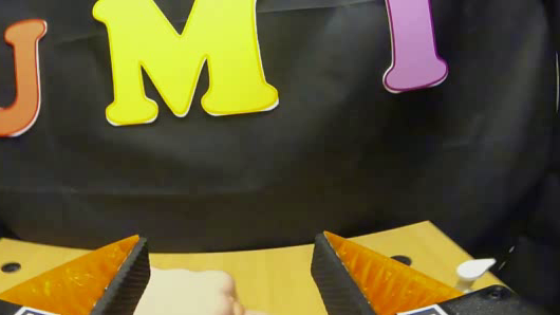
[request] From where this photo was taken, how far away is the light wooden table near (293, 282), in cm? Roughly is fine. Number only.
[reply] 57
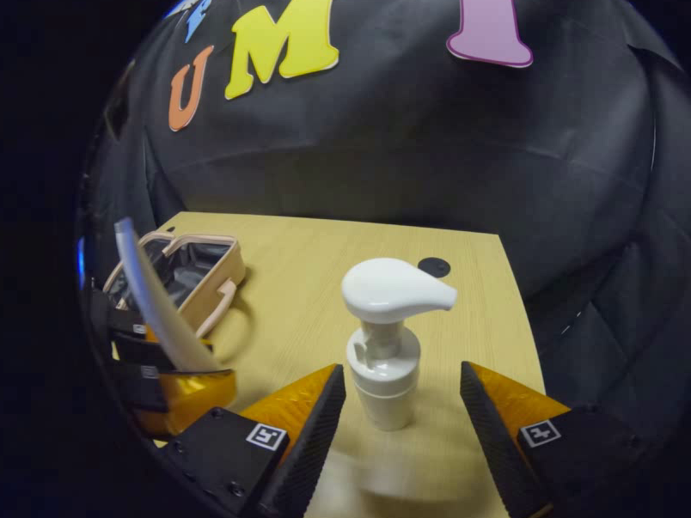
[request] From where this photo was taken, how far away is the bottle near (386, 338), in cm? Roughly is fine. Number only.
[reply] 13
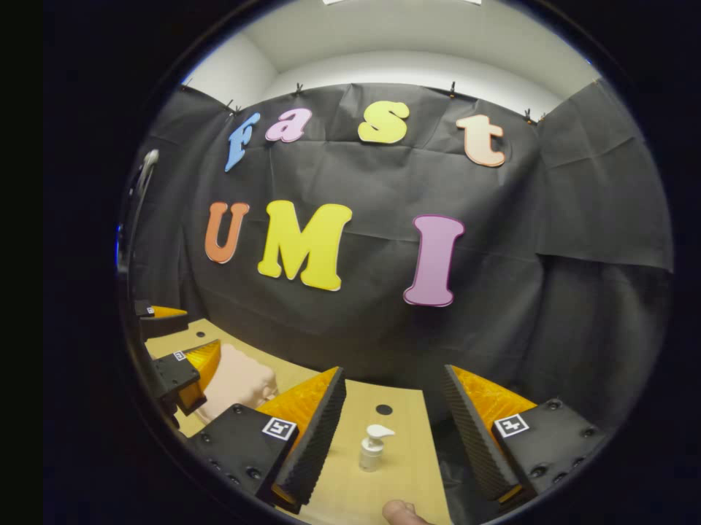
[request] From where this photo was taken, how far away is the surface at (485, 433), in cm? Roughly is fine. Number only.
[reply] 5
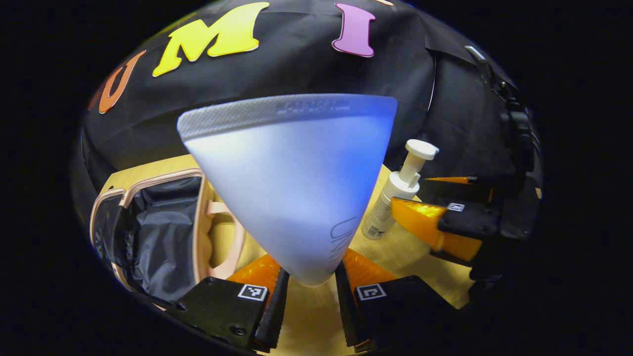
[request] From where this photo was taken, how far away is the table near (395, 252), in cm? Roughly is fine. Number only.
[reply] 22
